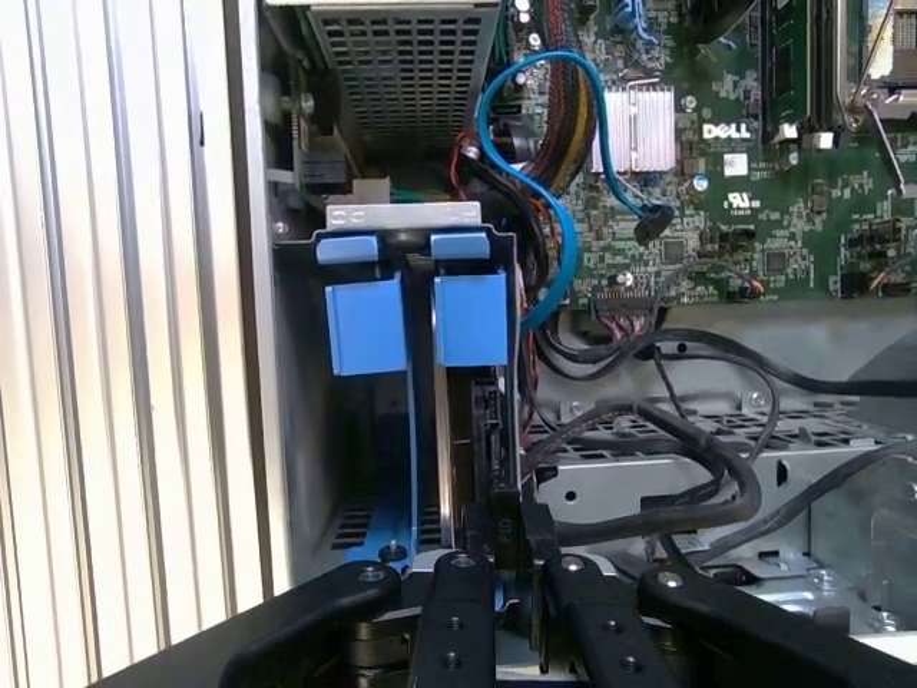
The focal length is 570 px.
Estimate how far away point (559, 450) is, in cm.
24.8
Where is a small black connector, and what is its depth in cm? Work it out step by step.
Location: (654, 222)
Opposite edges: (639, 244), (665, 205)
Size in the image = sqrt((665 - 639)**2 + (244 - 205)**2) = 47 px
Real size ~ 2.4 cm
Depth = focal length * real size / size in the image = 570 * 2.4 / 47 = 29.1 cm
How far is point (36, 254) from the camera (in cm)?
30.5
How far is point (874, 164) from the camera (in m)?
0.307
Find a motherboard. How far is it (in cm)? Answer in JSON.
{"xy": [804, 211], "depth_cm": 30.7}
